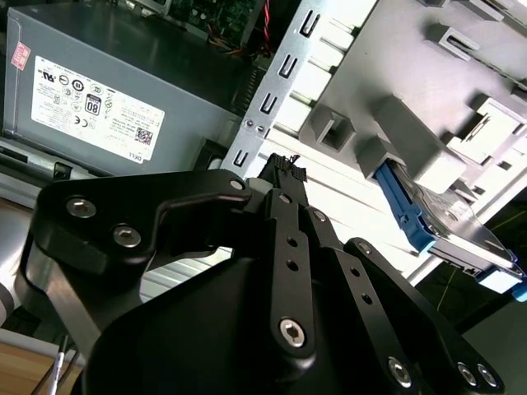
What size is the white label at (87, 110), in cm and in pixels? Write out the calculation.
Physical size: about 7.7 cm
Endpoints: (34, 87), (155, 140)
Size in pixels = sqrt((155 - 34)^2 + (140 - 87)^2) = 132 px
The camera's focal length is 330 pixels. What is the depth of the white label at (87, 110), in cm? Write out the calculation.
Depth = focal length * physical size / size in pixels = 330 * 7.7 / 132 = 19.2 cm
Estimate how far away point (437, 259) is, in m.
0.461
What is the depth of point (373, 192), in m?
0.407
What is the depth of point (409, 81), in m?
0.326
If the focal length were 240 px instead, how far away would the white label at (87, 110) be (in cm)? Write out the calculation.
Depth = focal length * physical size / size in pixels = 240 * 7.7 / 132 = 14.0 cm
